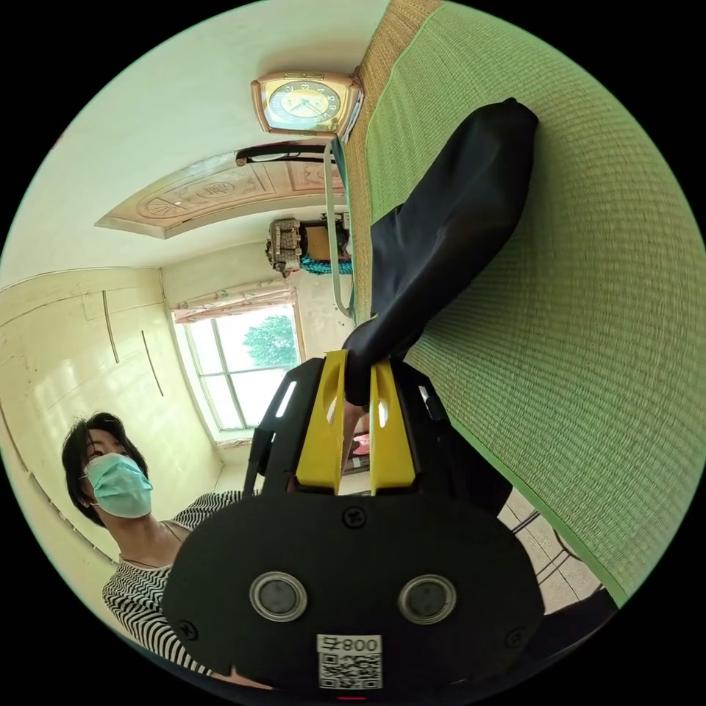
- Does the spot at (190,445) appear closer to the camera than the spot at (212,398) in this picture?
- Yes.
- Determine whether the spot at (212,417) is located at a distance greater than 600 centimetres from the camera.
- No.
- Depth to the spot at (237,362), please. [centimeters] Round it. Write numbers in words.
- Three hundred thirty-two centimetres.
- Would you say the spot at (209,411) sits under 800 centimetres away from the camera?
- Yes.
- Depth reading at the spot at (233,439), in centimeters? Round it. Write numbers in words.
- Three hundred fifty-five centimetres.
